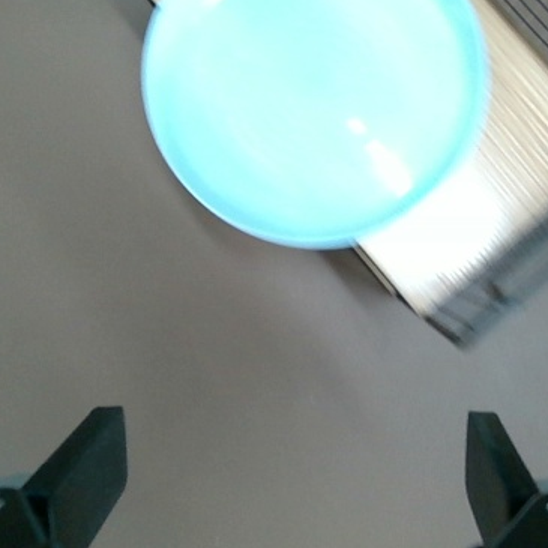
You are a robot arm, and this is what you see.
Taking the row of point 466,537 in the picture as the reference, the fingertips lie above it.
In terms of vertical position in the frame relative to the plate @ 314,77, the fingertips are further down.
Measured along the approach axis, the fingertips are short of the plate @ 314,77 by 0.18m.
